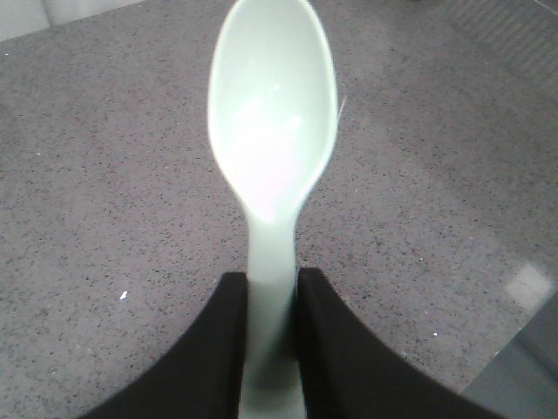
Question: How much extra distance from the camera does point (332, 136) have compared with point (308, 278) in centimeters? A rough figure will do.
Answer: ~2cm.

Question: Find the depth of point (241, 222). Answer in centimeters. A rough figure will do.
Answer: ~44cm.

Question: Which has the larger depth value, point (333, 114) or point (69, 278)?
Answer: Point (69, 278).

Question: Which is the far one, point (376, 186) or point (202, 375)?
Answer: Point (376, 186).

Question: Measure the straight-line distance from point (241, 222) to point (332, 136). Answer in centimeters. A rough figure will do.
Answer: ~32cm.

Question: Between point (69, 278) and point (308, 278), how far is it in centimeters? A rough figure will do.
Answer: ~34cm.

